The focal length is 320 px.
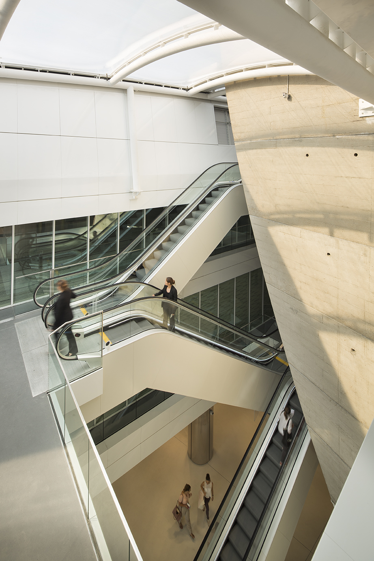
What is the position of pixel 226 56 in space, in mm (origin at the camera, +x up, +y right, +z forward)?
(6283, 1097, 8984)

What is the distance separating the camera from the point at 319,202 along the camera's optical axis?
6.74m

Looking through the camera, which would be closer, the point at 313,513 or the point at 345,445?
the point at 345,445

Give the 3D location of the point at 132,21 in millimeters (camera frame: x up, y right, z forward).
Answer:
(5882, -1230, 7277)

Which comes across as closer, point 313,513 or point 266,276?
point 266,276

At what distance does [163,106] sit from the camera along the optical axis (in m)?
12.4

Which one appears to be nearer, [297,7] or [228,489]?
[297,7]

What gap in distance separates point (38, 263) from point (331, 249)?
27.9 ft

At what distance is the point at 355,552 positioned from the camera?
2.60 meters

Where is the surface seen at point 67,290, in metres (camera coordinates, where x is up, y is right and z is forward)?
(-0.22, -2.70, 7.22)

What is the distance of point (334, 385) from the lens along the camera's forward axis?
7.57 meters

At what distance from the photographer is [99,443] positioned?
11.4 metres

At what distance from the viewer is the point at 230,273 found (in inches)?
654

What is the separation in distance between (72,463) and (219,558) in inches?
263

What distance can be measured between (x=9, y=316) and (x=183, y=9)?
347 inches

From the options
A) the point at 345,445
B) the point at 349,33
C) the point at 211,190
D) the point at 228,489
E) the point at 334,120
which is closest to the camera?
the point at 349,33

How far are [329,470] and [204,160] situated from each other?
12375mm

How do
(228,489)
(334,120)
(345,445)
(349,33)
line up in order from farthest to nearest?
(228,489), (345,445), (334,120), (349,33)

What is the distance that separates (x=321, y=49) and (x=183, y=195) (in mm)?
10754

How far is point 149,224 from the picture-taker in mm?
12586

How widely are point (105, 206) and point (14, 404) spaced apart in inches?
280

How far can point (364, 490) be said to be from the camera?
2830 millimetres

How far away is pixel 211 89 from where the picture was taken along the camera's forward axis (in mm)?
13172
